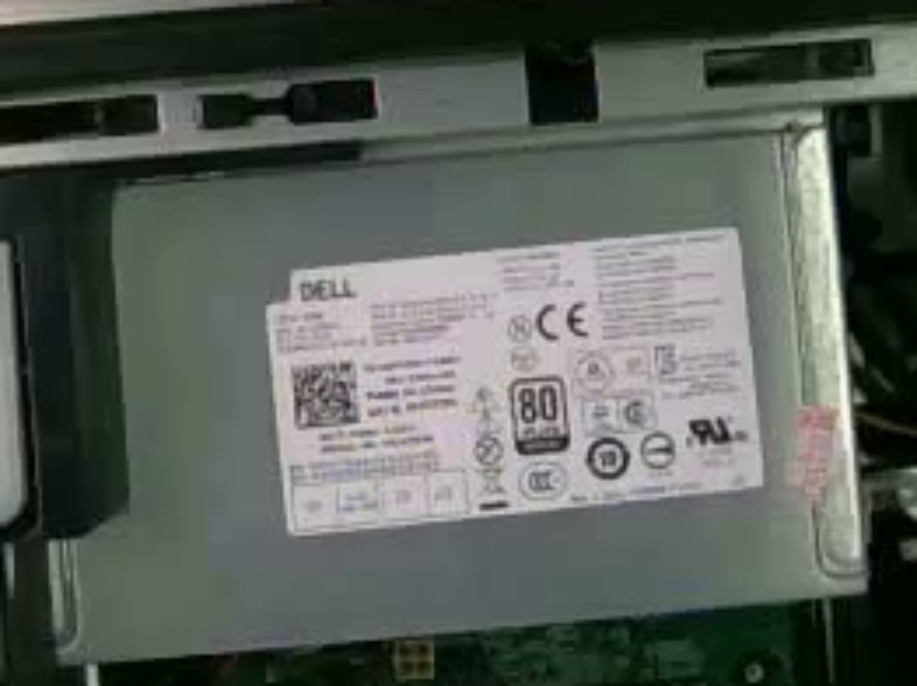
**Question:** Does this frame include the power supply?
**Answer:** yes

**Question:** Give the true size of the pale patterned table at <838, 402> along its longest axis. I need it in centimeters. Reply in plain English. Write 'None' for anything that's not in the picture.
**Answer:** None

